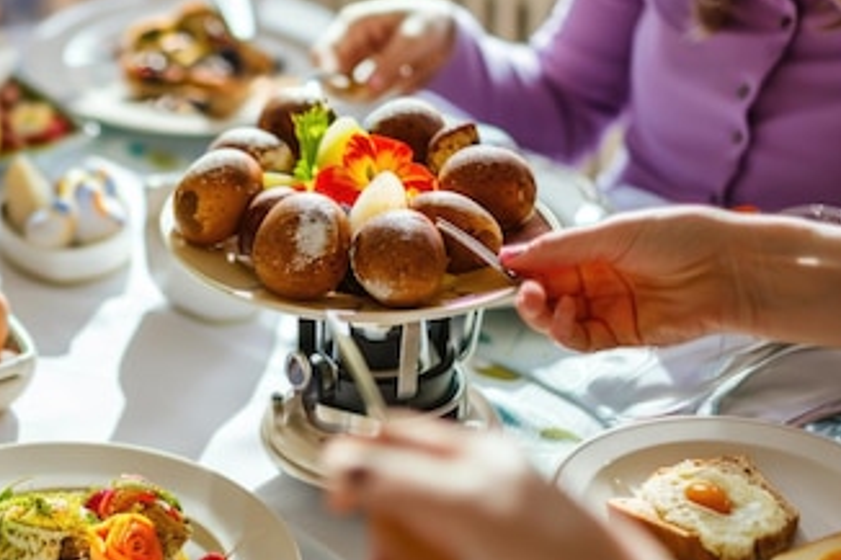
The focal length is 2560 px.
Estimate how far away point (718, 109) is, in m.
1.981
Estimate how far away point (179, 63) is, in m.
2.222
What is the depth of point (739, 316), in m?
1.586
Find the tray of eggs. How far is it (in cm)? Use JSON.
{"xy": [352, 212], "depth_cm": 160.8}
